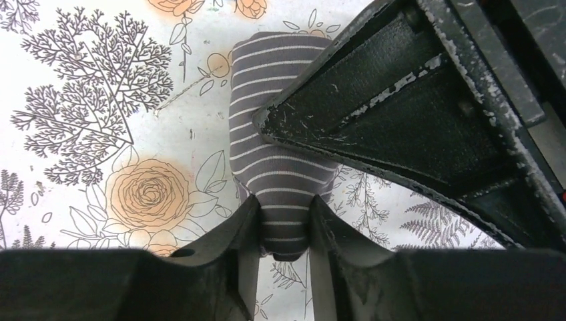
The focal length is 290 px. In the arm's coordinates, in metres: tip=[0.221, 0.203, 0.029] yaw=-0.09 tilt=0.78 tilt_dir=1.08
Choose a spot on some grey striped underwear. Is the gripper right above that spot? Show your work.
Grey striped underwear: at (277, 174)
Going straight down, the gripper lands at: (267, 186)
Error right in the image: about -0.010 m, ignoring height (the point only appears right of the landing spot because of the viewpoint)
Error up in the image: about 0.018 m
Image right, in the arm's axes = (cos(yaw), sin(yaw)) = (cos(-0.09), sin(-0.09)) = (0.996, -0.090)
Image up, in the arm's axes = (-sin(yaw), cos(yaw)) = (0.090, 0.996)
Move = error right * image right + error up * image up = -0.010 * (0.996, -0.090) + 0.018 * (0.090, 0.996) = (-0.008, 0.019) m
New position = tip + move = (0.221, 0.203) + (-0.008, 0.019) = (0.213, 0.222) m
Distance to move = sqrt((-0.008)^2 + 0.019^2) = 0.021 m
Lined up (within 0.02 m)? 0.021 >= 0.02, so no
